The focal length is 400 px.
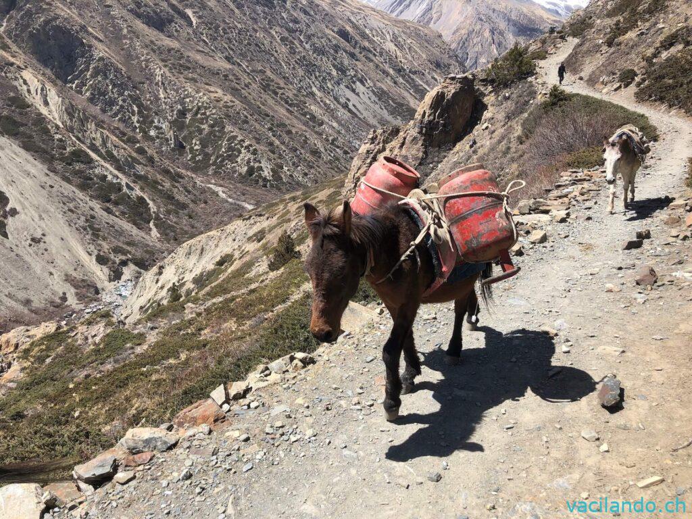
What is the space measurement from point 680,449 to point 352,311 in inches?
215

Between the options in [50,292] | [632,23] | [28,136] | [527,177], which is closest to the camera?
[527,177]

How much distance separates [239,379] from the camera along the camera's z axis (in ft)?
26.7

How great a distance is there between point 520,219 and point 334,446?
8351 mm

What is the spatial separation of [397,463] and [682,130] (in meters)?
19.4

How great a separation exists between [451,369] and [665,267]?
4.07 meters

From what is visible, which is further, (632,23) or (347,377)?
(632,23)

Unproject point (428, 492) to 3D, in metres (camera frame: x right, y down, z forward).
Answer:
(0.80, 2.27, 3.92)

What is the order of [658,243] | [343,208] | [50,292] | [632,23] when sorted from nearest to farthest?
[343,208] < [658,243] < [632,23] < [50,292]

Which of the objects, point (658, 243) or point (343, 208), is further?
point (658, 243)

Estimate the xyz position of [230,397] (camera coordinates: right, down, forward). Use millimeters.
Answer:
(-1832, 2173, 6383)

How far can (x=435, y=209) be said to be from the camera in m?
4.96

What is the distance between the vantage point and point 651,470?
3.50 m

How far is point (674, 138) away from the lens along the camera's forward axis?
15.6 m

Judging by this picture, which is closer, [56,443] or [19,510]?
[19,510]

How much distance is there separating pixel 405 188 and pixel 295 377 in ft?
11.6

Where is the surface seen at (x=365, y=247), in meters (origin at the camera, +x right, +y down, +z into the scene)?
(0.19, -0.12, 3.94)

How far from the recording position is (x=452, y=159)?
2838 centimetres

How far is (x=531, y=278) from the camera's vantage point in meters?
7.95

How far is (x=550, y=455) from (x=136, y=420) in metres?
9.42

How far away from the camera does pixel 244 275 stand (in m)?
28.2

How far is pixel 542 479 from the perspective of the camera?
12.3 feet

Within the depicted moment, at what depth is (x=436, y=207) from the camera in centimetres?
500
